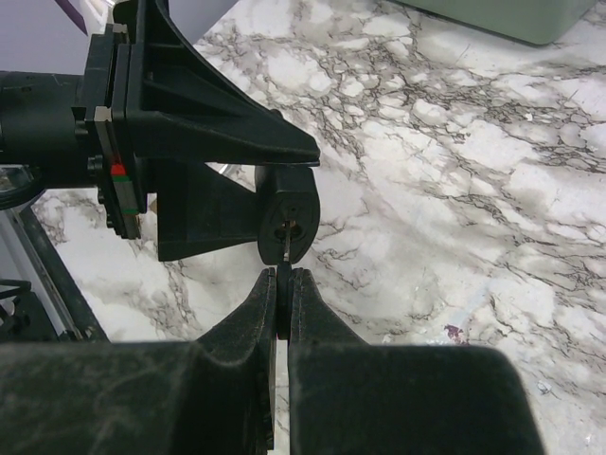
Query: Range to the spot at pixel (7,281)? Measure in mm. Roughly is fine. Say it as you would aloud.
Result: Four hundred millimetres
Query: Range to the spot at pixel (143,108)? Measure in mm. Roughly is fine. Say it as you would aloud.
Result: One hundred forty-three millimetres
Query: Range to the spot at pixel (216,37)? Measure in mm. Roughly is fine. Say it as you would aloud.
Result: Five hundred thirty-nine millimetres
Query: Range to the spot at pixel (509,183)? Measure in mm. Roughly is fine. Say it as you would aloud.
Result: Two hundred ninety-five millimetres
Query: Range to the spot at pixel (3,148)? Measure in mm. Roughly is fine. Say it as you would aloud.
Result: One hundred sixty millimetres
Query: Range to the spot at pixel (138,50)? Measure in mm. Roughly is fine. Say it as you would aloud.
Result: One hundred fifty-seven millimetres
